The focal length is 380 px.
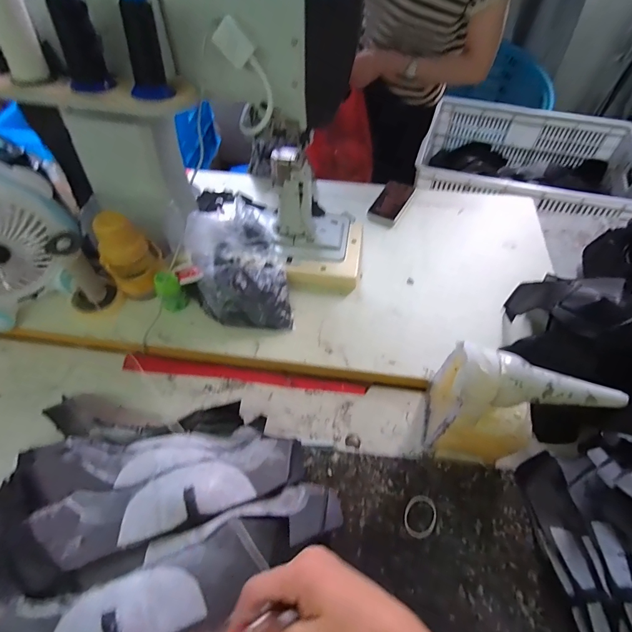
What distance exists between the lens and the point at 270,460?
0.528 m

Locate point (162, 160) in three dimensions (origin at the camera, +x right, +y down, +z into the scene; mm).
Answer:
(-284, -289, 704)

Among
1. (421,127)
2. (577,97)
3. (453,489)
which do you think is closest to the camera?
(453,489)

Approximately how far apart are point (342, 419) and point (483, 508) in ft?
0.779

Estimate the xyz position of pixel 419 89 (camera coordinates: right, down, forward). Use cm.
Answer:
(26.4, -57.5, 96.4)

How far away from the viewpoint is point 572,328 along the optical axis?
0.580 metres

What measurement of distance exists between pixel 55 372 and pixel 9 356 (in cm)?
11.3

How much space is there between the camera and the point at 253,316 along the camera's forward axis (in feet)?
2.271

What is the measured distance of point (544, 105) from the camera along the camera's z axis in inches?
55.34

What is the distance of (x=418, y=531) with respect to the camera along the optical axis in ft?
1.709

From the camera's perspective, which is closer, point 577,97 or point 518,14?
point 518,14

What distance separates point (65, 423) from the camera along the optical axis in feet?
1.973

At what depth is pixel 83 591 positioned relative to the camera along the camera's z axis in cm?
38.5

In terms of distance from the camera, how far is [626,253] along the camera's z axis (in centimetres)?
73.6

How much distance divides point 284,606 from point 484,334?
0.580 metres

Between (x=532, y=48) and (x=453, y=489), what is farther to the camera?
(x=532, y=48)

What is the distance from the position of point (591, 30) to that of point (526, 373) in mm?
1657

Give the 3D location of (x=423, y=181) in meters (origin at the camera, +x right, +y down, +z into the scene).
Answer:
(0.298, -0.374, 1.056)

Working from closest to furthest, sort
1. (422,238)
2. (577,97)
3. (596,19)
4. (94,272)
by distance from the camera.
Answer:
(94,272) < (422,238) < (596,19) < (577,97)

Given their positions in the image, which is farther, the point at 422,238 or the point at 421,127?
the point at 421,127

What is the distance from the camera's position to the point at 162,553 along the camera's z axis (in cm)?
40.9

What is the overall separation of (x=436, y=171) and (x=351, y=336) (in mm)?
620

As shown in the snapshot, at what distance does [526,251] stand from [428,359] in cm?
36.1
